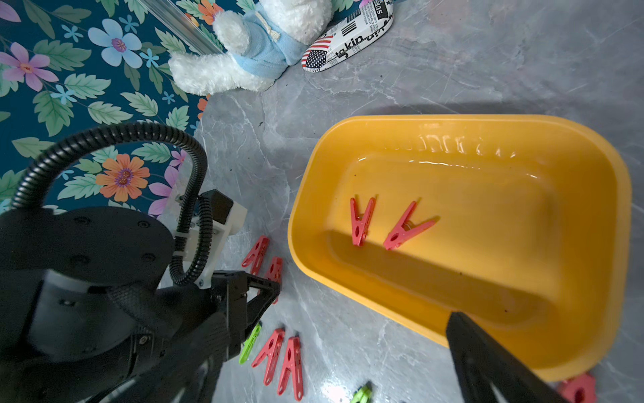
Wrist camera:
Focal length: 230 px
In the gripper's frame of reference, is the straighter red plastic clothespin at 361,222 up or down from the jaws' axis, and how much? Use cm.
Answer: 5.5 down
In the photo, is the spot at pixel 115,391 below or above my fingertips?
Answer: Below
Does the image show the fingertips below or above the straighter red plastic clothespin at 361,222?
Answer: Below
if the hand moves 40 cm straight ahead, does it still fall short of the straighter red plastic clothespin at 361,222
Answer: Nope
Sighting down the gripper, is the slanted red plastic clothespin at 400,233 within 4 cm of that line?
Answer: Nope
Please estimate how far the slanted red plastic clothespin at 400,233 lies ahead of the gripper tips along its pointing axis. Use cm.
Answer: 13.6
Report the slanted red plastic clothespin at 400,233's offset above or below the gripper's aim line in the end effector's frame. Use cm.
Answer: 5.1 down
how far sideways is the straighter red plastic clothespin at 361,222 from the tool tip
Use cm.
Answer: 3.5 to the right
